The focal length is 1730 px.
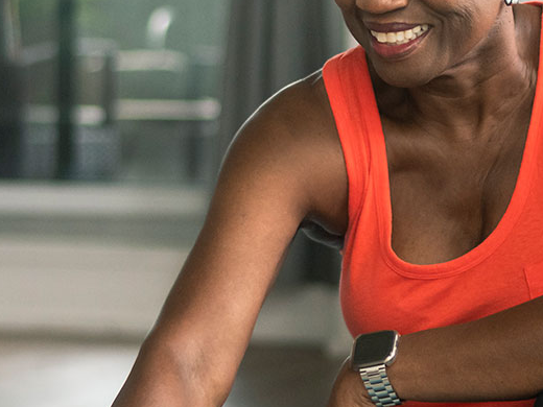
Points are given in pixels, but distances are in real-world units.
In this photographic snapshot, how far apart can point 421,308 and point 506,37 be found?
0.82 feet

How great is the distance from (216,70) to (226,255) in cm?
320

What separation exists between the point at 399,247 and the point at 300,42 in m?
2.67

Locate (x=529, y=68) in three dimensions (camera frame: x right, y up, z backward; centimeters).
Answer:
(23, 12, -152)

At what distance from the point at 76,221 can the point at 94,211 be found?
61mm

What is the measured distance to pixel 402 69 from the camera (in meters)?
1.41

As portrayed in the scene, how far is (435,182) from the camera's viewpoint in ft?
4.93

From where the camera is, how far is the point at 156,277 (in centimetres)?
446

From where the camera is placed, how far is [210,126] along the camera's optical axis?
4.58 metres

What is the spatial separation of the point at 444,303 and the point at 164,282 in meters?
3.04

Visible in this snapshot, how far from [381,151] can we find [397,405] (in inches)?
8.7

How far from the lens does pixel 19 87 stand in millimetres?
4829

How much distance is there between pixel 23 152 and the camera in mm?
4832

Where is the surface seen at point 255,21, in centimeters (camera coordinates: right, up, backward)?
(-4, 43, -414)

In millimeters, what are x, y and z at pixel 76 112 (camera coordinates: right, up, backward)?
(-525, 247, -4780)

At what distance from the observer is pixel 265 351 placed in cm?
408

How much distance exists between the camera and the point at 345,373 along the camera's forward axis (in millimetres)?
1379

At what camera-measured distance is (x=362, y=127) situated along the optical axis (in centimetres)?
150
